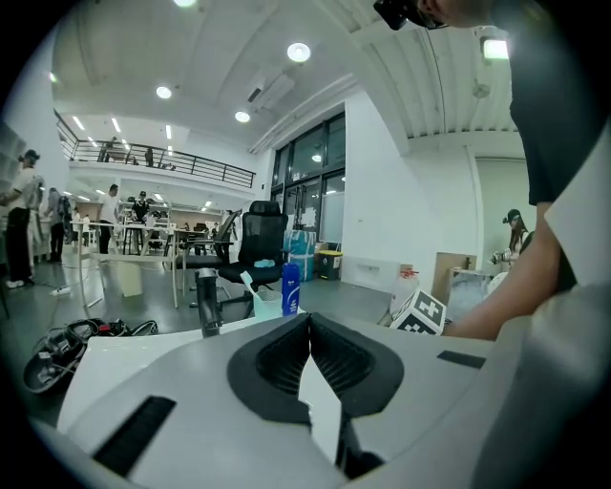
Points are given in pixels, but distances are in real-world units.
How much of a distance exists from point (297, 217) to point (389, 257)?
111.72 inches

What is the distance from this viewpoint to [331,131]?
3603mm

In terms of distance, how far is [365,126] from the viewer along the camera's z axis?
246.8 cm

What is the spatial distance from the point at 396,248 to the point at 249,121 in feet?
19.878

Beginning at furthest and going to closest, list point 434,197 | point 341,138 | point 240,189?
point 240,189
point 341,138
point 434,197

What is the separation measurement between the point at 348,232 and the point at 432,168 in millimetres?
1870

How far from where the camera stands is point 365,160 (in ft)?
8.310

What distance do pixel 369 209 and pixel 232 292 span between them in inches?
101.15

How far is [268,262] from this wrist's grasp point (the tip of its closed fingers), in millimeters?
1270

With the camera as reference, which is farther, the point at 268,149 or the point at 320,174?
the point at 268,149

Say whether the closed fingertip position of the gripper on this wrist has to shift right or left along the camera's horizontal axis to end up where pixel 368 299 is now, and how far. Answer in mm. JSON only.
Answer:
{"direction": "right", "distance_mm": 857}

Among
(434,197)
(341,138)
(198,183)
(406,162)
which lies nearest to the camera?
(434,197)

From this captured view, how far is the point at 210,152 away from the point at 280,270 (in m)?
5.842

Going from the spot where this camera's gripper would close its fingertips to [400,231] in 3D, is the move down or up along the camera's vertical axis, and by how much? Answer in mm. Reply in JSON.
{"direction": "up", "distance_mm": 249}

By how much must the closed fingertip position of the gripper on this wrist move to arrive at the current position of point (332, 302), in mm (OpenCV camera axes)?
(317, 687, 1614)

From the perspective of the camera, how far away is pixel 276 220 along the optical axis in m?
1.539

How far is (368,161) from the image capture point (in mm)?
2488

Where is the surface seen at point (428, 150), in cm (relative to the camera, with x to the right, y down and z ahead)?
(200.0, -153.9, 170.8)

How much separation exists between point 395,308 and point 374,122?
11.124 feet

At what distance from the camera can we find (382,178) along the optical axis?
90.94 inches

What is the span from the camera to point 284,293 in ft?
1.304

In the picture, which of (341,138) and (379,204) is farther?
(341,138)

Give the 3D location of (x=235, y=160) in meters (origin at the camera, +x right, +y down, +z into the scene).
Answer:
(-2.913, -3.374, 5.063)

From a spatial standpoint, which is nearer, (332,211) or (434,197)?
(434,197)

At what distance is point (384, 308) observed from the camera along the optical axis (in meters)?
1.549

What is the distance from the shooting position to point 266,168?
519.2 cm

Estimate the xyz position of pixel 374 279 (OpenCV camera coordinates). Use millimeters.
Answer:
(1138, 603, 2252)
